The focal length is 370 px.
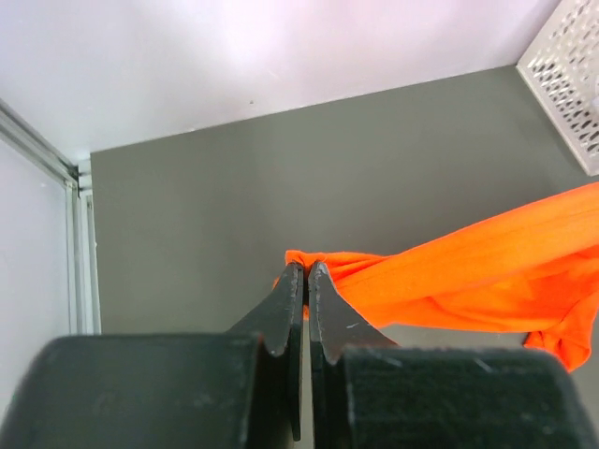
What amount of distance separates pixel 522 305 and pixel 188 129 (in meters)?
0.595

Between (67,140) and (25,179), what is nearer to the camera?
(25,179)

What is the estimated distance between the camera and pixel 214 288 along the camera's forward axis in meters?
0.539

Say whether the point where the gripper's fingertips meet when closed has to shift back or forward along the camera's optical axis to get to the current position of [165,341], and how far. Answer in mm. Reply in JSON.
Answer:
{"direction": "back", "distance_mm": 115}

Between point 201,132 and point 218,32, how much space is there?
195 millimetres

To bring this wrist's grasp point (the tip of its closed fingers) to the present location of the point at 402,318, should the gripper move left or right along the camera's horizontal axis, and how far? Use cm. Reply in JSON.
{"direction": "right", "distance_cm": 13.4}

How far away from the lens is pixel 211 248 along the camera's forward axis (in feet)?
1.842

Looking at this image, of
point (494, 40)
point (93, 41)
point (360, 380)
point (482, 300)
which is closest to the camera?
point (360, 380)

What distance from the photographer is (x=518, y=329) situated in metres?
0.502

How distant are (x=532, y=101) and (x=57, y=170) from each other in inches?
33.62

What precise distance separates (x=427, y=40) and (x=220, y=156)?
39.2 centimetres

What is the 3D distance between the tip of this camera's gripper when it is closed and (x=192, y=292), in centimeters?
42.9

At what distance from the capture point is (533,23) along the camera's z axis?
2.046ft

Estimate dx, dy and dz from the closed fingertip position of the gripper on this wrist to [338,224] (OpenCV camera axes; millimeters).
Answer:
(53, -21, 429)

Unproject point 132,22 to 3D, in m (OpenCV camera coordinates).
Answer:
(-0.209, -0.246, 0.439)

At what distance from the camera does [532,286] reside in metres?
0.515

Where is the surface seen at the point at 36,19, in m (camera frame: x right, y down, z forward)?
(-0.302, -0.232, 0.408)

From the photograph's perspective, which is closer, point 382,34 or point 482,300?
point 482,300

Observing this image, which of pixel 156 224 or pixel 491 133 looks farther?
pixel 491 133

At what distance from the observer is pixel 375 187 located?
0.603 meters

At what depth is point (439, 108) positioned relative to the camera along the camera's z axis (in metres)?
0.665

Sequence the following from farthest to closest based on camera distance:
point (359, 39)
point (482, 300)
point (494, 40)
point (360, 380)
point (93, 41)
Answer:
point (494, 40) > point (359, 39) > point (482, 300) > point (93, 41) > point (360, 380)

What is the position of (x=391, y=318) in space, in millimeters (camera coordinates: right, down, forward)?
(119, 127, 496)

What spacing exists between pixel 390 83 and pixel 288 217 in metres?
0.320

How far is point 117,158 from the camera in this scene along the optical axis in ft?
2.034

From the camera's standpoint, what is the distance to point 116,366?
0.107 ft

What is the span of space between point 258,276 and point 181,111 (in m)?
0.298
